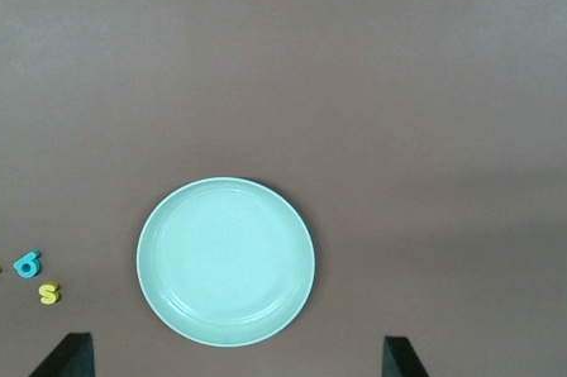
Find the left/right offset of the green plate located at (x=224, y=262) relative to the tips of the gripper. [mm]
44 mm left.
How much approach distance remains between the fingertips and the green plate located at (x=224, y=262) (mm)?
394 mm in the pointing direction.
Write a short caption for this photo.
Pale turquoise plate beside small colourful letters
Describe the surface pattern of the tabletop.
It is a plain grey-brown with no bold pattern.
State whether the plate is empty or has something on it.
Empty
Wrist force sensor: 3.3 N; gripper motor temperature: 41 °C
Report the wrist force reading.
The wrist force sensor reads 3.3 N.
